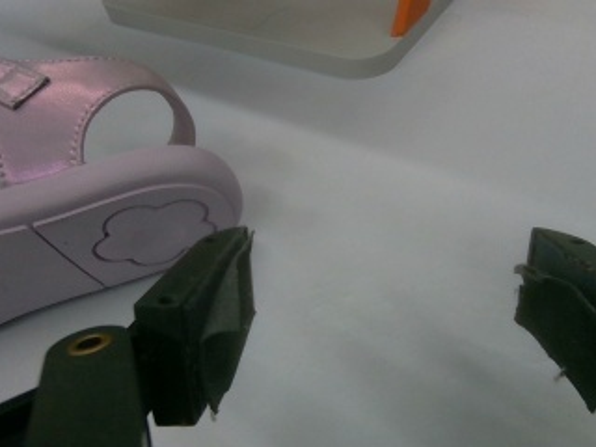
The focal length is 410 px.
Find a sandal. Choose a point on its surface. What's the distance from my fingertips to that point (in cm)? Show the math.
Where the fingertips would meet: pixel (381, 247), depth ≈ 11.2 cm
Sandal: pixel (82, 226), depth ≈ 11.4 cm
Forward = object depth - fingertip depth = 11.4 - 11.2 = 0.2 cm
Right of the fingertips ≈ -8.4 cm
Down from the fingertips ≈ -0.6 cm
Straight-line distance = √(forward² + right² + down²) = √(0.2² + (-8.4)² + (-0.6)²) = 8.4 cm
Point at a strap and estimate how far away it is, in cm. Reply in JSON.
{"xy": [32, 116], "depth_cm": 11.3}
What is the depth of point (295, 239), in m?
0.160
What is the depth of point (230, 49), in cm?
25.7
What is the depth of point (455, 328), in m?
0.132
